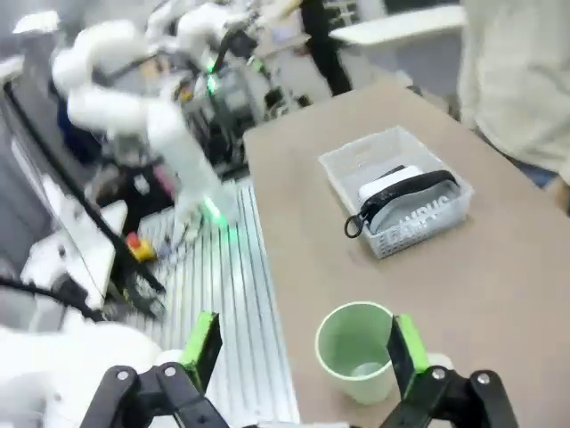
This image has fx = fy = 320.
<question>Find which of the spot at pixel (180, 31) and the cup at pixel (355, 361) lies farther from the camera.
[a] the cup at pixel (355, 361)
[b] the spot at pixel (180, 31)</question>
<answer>[b] the spot at pixel (180, 31)</answer>
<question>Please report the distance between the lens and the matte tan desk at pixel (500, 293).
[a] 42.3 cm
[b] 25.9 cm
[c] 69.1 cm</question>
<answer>[a] 42.3 cm</answer>
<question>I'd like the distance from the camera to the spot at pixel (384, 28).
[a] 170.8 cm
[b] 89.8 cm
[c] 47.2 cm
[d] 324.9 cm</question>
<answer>[a] 170.8 cm</answer>
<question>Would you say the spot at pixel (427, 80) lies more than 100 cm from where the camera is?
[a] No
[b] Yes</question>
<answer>[b] Yes</answer>
